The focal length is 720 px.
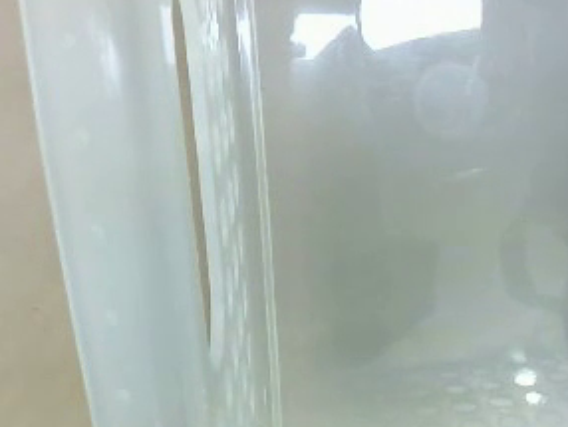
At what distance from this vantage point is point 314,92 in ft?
0.549

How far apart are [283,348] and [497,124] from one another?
0.264 feet

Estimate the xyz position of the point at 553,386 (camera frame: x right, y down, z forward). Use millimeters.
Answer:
(79, 48, 195)

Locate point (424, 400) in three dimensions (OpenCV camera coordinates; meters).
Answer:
(0.040, 0.052, 0.195)

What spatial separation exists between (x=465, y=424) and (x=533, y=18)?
111 mm

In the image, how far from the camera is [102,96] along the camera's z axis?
6.7 centimetres

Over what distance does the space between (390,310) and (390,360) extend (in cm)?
1.5

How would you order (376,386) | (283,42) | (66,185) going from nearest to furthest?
(66,185) → (283,42) → (376,386)

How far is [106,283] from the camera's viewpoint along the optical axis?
0.072 metres

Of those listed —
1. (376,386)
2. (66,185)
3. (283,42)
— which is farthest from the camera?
(376,386)

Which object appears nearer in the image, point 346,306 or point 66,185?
point 66,185

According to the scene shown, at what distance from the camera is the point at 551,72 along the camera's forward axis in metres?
0.165

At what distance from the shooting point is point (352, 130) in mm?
170

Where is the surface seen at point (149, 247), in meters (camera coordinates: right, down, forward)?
(-0.014, 0.003, 0.074)

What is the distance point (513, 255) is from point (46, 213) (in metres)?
0.118

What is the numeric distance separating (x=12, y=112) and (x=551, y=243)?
0.453 feet

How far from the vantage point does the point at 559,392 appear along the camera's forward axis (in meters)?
0.195

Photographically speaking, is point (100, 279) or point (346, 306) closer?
point (100, 279)

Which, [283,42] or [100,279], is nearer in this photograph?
[100,279]

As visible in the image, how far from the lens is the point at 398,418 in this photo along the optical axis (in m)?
0.196

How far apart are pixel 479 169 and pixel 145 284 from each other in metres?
0.118

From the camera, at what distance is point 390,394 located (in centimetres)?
19.4

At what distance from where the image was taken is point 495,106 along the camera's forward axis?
0.168 metres
